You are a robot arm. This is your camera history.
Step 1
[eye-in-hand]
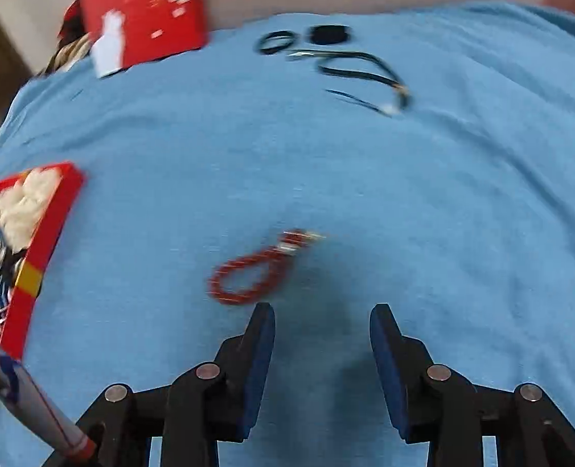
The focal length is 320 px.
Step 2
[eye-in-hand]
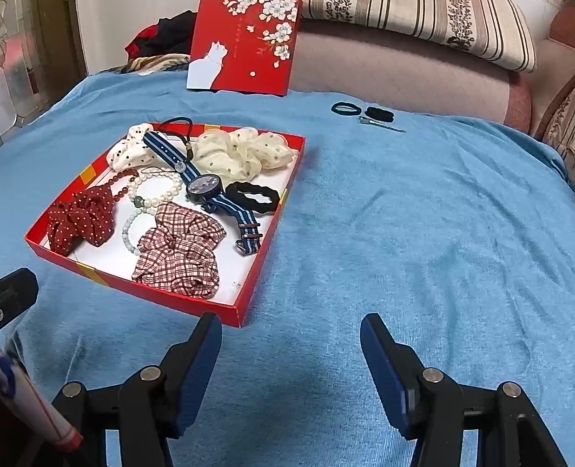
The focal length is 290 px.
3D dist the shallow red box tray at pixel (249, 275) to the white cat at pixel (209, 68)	21.5 inches
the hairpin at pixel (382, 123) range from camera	18.7 inches
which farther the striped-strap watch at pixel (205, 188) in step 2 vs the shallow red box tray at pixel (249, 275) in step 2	The striped-strap watch
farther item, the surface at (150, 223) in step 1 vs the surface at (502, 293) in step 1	The surface at (150, 223) in step 1
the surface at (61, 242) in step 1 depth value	10.6 inches
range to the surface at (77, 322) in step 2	7.4 inches
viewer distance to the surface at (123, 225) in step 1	10.0 inches
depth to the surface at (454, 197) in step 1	7.4 inches
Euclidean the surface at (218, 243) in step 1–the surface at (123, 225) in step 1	4.1 inches
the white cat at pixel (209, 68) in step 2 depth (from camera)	21.6 inches
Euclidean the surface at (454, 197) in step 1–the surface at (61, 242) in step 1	14.2 inches
